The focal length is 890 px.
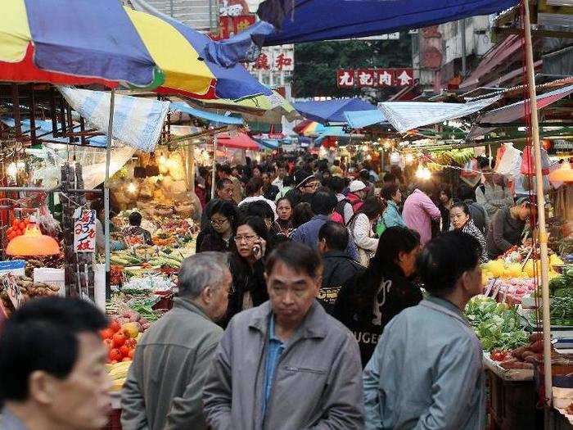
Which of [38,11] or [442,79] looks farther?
[442,79]

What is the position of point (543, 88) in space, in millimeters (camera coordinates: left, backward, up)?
(-2162, -7484, 1069)

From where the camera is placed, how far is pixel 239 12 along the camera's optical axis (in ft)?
77.3

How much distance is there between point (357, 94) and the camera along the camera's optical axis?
168 ft

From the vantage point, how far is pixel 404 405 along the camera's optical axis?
367 cm

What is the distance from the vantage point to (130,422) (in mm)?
4023

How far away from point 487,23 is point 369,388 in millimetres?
24632

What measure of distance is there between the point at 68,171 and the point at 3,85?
2665mm

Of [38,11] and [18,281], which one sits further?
[18,281]

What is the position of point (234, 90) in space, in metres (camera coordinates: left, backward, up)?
(0.45, -7.67, 1.07)

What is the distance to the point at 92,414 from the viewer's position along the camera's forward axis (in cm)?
203

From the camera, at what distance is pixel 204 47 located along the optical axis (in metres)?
6.87

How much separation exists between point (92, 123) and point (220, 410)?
651cm

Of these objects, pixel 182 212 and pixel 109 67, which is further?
pixel 182 212

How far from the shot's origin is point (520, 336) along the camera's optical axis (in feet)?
23.5

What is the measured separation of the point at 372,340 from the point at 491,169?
1189 centimetres

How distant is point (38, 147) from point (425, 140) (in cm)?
788

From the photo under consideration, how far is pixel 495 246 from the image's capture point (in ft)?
39.3

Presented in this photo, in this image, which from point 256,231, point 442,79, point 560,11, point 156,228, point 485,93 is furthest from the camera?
point 442,79

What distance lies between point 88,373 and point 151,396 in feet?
6.63

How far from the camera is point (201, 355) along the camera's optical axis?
3953mm

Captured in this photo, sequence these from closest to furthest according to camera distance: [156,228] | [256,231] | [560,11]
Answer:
1. [560,11]
2. [256,231]
3. [156,228]

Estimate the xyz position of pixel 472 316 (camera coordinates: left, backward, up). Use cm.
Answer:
(-168, -802, -92)
